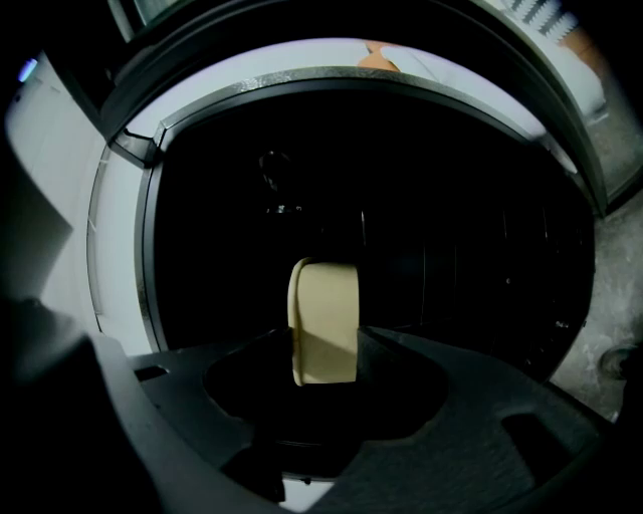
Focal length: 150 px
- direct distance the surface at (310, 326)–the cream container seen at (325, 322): 0.010 m
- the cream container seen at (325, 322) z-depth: 0.096 m
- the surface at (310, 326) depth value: 0.096 m
